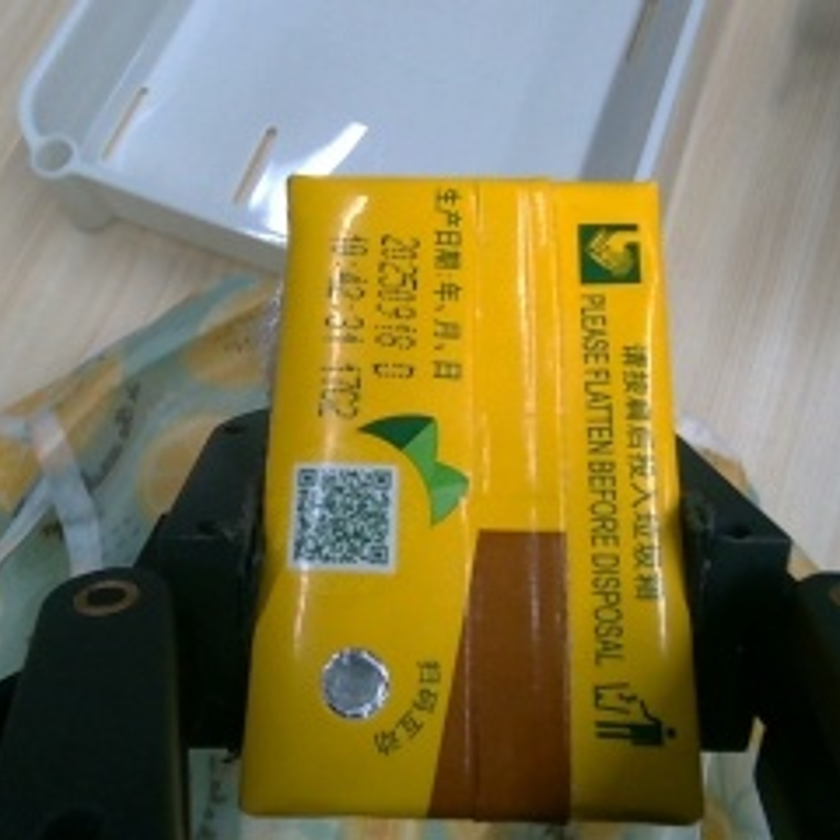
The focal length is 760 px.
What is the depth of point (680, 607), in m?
0.074
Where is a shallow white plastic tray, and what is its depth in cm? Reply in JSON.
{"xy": [194, 99], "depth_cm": 29.7}
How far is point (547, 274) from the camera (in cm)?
8.3
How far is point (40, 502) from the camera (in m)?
0.200
